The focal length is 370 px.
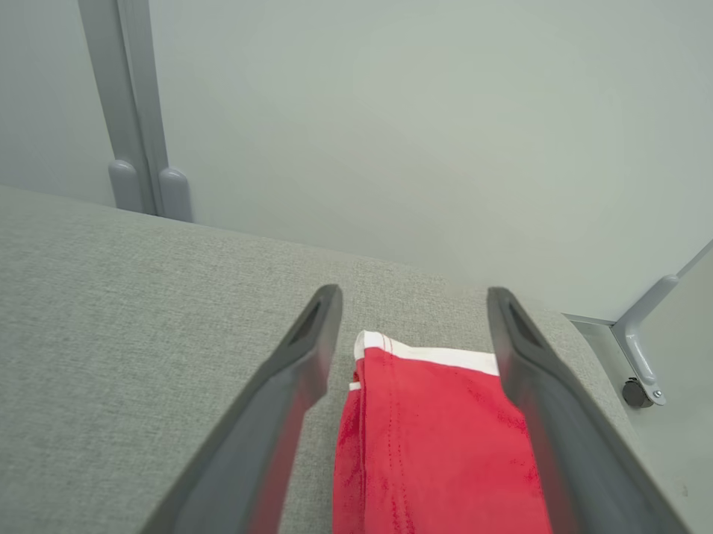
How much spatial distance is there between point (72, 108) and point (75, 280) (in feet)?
1.34

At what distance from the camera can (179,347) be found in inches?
9.20

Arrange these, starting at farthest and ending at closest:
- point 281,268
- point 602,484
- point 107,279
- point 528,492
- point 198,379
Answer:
point 281,268, point 107,279, point 198,379, point 528,492, point 602,484

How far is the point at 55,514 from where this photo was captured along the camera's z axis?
6.45 inches

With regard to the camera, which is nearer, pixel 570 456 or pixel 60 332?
pixel 570 456

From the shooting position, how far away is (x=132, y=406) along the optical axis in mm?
203

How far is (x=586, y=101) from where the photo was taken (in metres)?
0.47

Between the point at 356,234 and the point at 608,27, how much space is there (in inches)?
18.00

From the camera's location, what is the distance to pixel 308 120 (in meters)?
0.52

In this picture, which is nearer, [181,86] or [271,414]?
[271,414]

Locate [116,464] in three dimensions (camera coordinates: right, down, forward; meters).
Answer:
(-0.113, 0.093, 0.182)

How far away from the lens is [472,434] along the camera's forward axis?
19.2 cm

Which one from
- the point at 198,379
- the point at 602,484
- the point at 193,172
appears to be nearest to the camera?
the point at 602,484

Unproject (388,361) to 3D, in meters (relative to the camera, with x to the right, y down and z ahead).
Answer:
(0.018, 0.053, 0.207)

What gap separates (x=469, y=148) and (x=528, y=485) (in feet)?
1.51

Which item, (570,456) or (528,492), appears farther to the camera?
(528,492)

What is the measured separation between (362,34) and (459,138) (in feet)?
0.61

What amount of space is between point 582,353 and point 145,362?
0.35 metres

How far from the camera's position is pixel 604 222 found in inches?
23.40

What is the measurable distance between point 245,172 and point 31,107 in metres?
0.29

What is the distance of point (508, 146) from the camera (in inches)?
20.45

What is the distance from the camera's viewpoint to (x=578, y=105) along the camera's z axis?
0.47 m

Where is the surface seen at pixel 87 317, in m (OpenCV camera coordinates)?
(-0.161, 0.030, 0.237)
